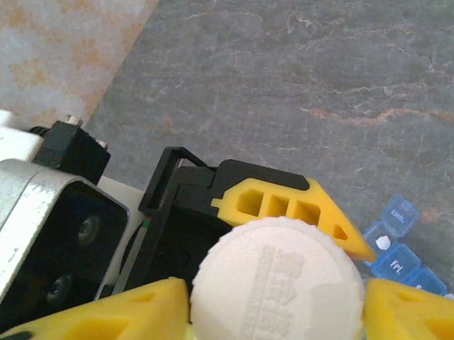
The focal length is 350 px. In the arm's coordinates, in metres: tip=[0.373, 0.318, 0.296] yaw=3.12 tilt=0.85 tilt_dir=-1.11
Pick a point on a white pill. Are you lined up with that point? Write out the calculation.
White pill: pixel (383, 244)
Where the gripper would land if lowered vertically: (276, 296)
Offset right in the picture ≈ -0.022 m (measured in the arm's xy plane; from this camera angle, the point appears right of the landing spot)
Offset up in the picture ≈ 0.027 m
Picture right, in the arm's axes = (cos(yaw), sin(yaw)) = (cos(3.12), sin(3.12)) = (-1.000, 0.022)
Picture up, in the arm's axes = (-sin(yaw), cos(yaw)) = (-0.022, -1.000)
Move = offset right × picture right + offset up × picture up = -0.022 × (-1.000, 0.022) + 0.027 × (-0.022, -1.000) = (0.021, -0.027) m
Goal = tip + move = (0.373, 0.318) + (0.021, -0.027) = (0.394, 0.291) m
Length of the move = √(0.021² + (-0.027)²) = 0.034 m
Lined up (within 0.02 m)? 0.034 ≥ 0.02, so no
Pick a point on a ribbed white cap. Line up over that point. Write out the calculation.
Ribbed white cap: pixel (276, 302)
Where the gripper would land if lowered vertically: (276, 296)
Offset right in the picture ≈ 0.007 m
Offset up in the picture ≈ 0.000 m
Picture right, in the arm's axes = (cos(yaw), sin(yaw)) = (cos(3.12), sin(3.12)) = (-1.000, 0.022)
Picture up, in the arm's axes = (-sin(yaw), cos(yaw)) = (-0.022, -1.000)
Move = offset right × picture right + offset up × picture up = 0.007 × (-1.000, 0.022) + 0.000 × (-0.022, -1.000) = (-0.007, 0.000) m
Goal = tip + move = (0.373, 0.318) + (-0.007, 0.000) = (0.366, 0.318) m
Length of the move = √((-0.007)² + 0.000²) = 0.007 m
Lined up before the move (within 0.02 m)? 0.007 < 0.02, so yes
